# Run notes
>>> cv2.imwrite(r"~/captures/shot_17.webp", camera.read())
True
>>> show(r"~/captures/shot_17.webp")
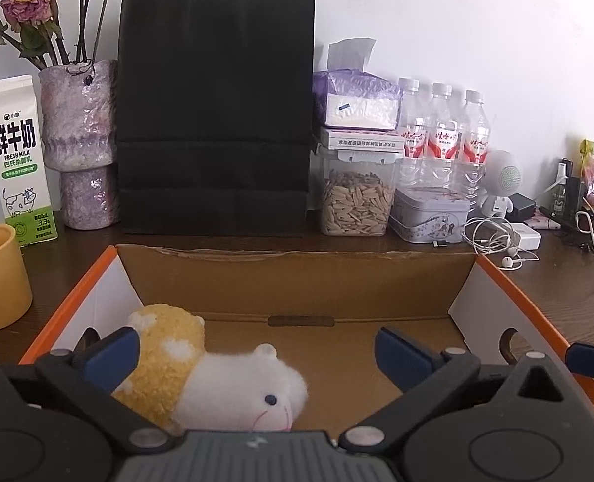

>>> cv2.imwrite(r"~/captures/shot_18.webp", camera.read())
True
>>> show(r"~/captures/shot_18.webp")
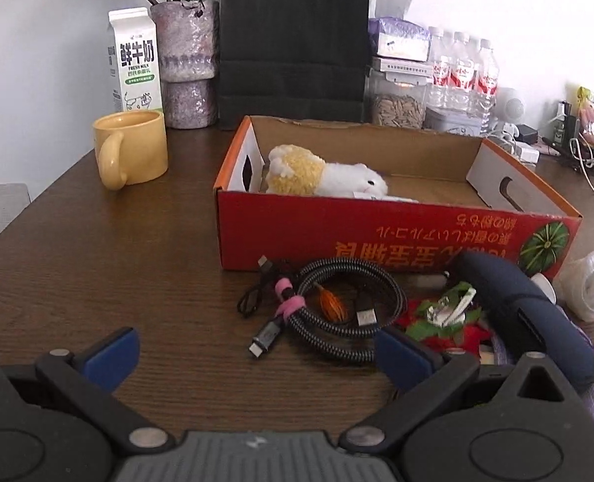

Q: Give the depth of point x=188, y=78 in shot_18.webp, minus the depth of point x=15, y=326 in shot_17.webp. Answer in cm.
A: 31.3
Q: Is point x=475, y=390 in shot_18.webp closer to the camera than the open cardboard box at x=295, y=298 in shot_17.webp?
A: Yes
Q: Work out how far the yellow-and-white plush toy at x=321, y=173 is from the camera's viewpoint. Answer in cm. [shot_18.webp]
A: 35.2
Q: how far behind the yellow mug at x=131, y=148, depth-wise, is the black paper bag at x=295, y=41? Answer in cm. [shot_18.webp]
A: 16.7
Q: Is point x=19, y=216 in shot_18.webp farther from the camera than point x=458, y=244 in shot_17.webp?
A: No
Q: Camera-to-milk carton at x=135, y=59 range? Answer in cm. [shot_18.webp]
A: 51.0
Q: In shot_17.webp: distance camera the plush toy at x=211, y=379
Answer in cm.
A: 19.2
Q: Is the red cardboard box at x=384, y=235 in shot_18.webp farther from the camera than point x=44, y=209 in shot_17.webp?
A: No
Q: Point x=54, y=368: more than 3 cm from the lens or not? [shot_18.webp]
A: Yes
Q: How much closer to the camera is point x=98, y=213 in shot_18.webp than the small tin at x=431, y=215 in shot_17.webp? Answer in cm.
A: 13.1
